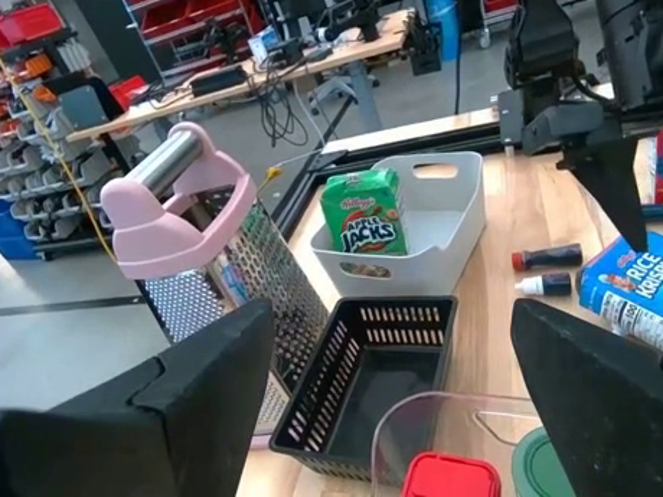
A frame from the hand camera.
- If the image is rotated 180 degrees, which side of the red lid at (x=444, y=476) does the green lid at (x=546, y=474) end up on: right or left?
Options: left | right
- left
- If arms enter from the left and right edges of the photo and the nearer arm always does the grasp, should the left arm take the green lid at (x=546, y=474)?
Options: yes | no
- no
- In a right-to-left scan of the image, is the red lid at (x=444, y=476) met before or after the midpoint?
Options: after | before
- before
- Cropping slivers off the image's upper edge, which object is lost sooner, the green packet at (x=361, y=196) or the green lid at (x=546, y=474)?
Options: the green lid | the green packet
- the green packet
